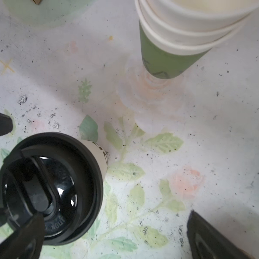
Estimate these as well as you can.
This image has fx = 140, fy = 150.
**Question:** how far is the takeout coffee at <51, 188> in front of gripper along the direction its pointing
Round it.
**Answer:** 2 centimetres

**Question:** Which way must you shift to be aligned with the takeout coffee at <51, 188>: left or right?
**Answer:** left

